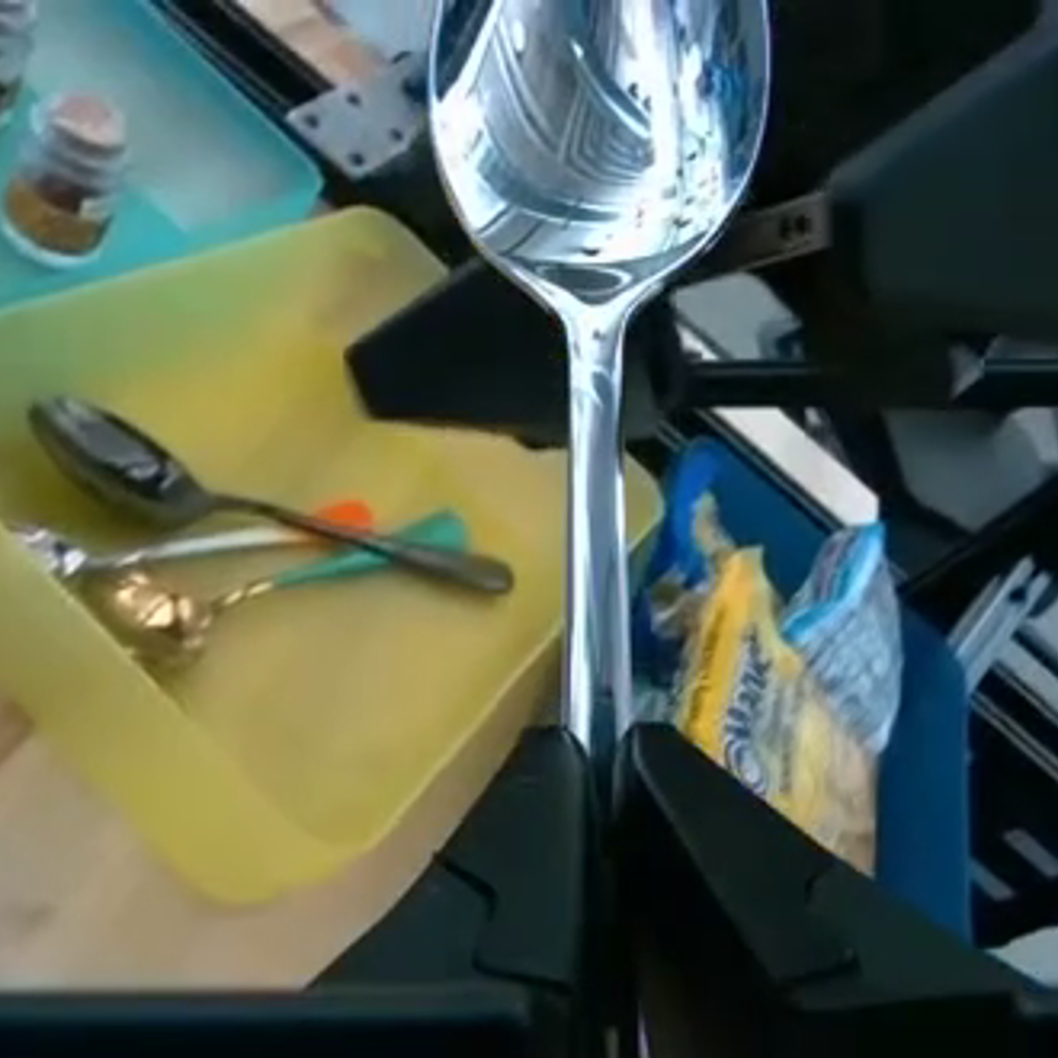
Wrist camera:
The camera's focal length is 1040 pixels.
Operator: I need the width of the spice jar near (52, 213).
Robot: ~3.6 cm
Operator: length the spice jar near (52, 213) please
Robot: ~6.5 cm
